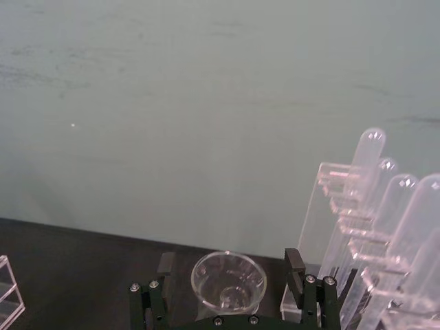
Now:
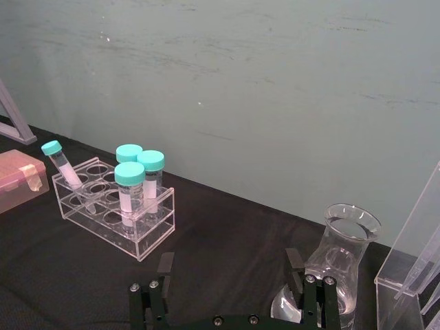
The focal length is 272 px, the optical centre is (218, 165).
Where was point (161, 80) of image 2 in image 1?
[17, 100]
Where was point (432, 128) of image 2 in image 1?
[311, 128]
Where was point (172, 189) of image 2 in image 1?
[4, 257]
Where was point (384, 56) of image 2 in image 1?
[259, 61]
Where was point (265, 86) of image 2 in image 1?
[145, 100]
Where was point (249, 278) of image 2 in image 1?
out of view
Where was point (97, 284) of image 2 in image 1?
out of view
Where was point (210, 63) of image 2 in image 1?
[77, 77]
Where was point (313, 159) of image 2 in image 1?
[211, 172]
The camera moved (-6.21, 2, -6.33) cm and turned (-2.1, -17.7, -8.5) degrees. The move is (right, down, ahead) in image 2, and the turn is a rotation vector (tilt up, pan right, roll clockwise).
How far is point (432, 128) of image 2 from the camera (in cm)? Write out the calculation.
Same point in image 1: (311, 128)
Lens distortion: small
With the camera's turn undone = (311, 128) rotated by (2.1, 17.7, 8.5) degrees = (427, 134)
Shift in y = 134 - 128 = 6 px, too small to triangulate
Depth by eye: about 53.1 cm
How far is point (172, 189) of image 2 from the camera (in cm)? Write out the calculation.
Same point in image 1: (4, 257)
Lens distortion: small
With the camera's turn undone = (4, 257) rotated by (2.1, 17.7, 8.5) degrees = (109, 211)
Shift in x = 109 - 172 = -63 px
Pixels from centre = 109 - 218 = -109 px
Depth = (focal length * move right - pixels from centre * move ahead) / shift = (272 * (-6.21) - (-109) * (-6.33)) / (-63) = (-1689.12 - 689.97) / (-63) = -2379.09 / (-63) = 37.8 cm
